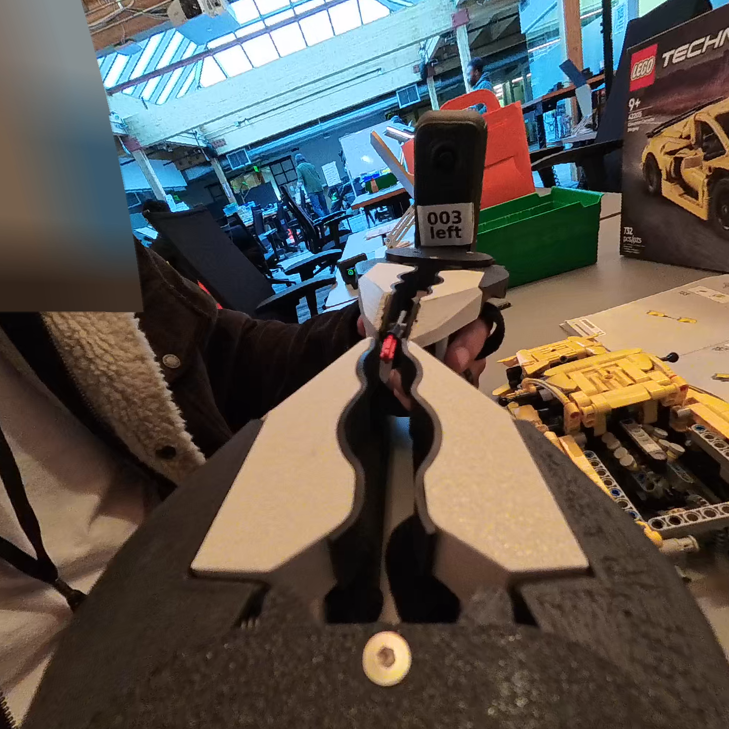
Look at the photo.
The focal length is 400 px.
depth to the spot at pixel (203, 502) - 3.0 in
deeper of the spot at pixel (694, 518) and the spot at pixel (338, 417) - the spot at pixel (694, 518)
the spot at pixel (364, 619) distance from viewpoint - 8.7 in
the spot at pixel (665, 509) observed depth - 8.2 in
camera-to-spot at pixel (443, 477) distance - 3.1 in
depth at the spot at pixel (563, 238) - 23.5 in
